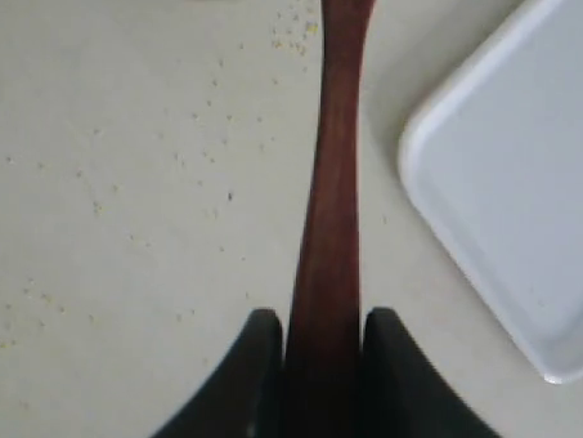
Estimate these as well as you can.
1. Find the distance between pixel x=380, y=232 and the camera. A rough figure will do. Write numbers in words.
thirty-three centimetres
2. Please tell me the depth of pixel x=156, y=257 as seen from the camera. A rough figure will do. Write numbers in words.
thirty centimetres
3. Along the viewing direction, how far away is pixel x=110, y=305? A rough figure will do. Write numbers in words.
twenty-nine centimetres
4. farther from camera: pixel x=465, y=123 than pixel x=71, y=223?
yes
5. what depth is pixel x=192, y=108 at
A rough figure will do. Write numbers in words.
twenty-nine centimetres
6. What is the true 3D distance from pixel x=156, y=257 to pixel x=380, y=232? A rough figure will do. Write numbers in words.
twelve centimetres
